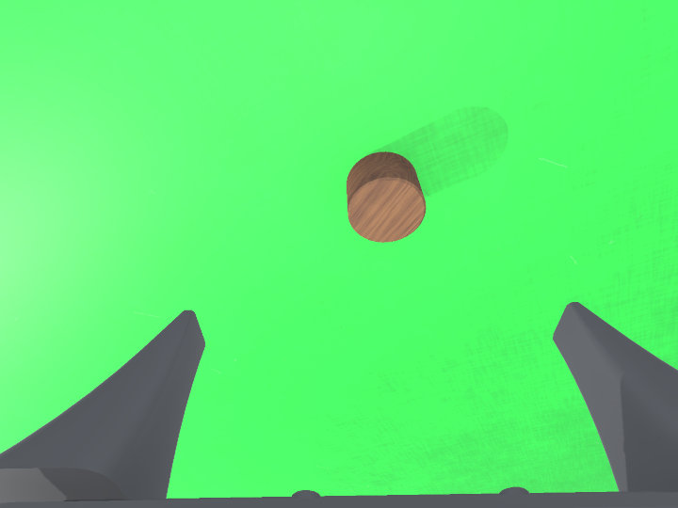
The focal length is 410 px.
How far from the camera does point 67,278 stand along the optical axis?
0.275 m

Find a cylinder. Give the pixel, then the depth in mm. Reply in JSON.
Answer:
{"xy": [384, 198], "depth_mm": 203}

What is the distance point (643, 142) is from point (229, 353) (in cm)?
30.5

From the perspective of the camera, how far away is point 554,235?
0.257m

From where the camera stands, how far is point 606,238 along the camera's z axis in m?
0.259

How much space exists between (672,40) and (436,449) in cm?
39.9

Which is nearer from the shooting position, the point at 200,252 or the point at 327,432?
the point at 200,252

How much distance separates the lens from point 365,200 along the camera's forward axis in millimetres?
204

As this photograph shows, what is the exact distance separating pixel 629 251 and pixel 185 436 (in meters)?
0.416

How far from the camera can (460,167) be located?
0.740ft

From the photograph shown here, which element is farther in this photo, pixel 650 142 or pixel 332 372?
pixel 332 372

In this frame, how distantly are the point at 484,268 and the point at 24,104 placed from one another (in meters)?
0.273

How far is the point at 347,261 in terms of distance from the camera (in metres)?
0.268

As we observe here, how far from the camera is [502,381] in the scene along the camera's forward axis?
14.13 inches

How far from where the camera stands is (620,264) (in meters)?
0.273

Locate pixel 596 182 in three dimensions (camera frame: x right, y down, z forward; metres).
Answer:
(0.146, -0.040, 0.233)

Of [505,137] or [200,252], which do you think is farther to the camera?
[200,252]

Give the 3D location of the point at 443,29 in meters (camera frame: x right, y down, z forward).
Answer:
(0.046, -0.099, 0.182)
